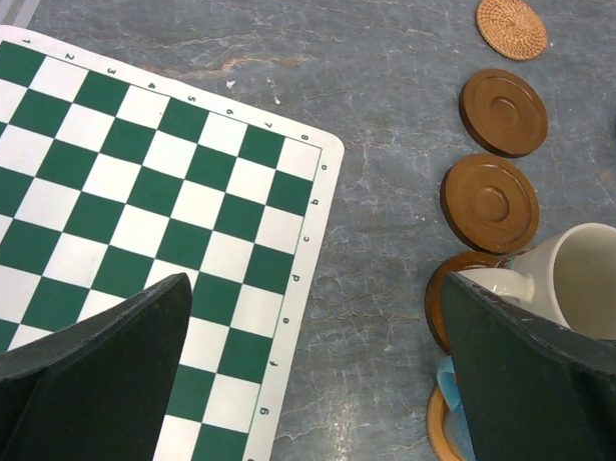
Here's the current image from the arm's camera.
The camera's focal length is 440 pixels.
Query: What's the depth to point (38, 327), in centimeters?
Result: In camera coordinates, point (38, 327) has a depth of 32.3 cm.
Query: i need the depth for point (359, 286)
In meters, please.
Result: Seen from the camera, point (359, 286) lies at a depth of 0.390 m.
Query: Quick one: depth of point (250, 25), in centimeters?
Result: The estimated depth of point (250, 25) from the camera is 44.8 cm.
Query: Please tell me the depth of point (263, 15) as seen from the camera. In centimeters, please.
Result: From where the picture was taken, point (263, 15) is about 45.5 cm away.
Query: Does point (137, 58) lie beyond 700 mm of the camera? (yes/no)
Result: no
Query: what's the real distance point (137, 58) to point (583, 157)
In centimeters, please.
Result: From point (137, 58) to point (583, 157) it is 49.9 cm.
